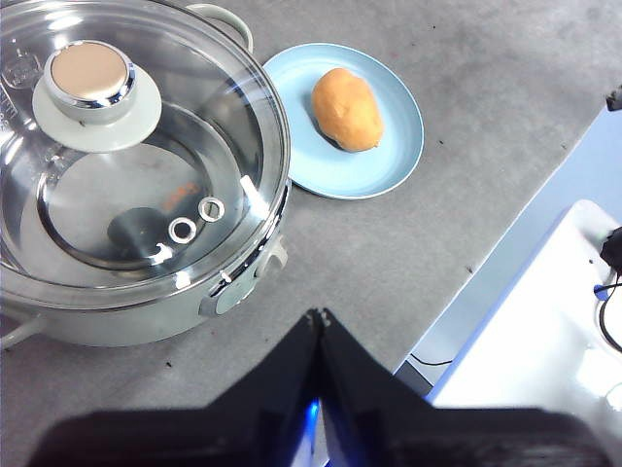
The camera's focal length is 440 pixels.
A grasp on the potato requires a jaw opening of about 6.3 cm.
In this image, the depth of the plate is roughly 47.8 cm.
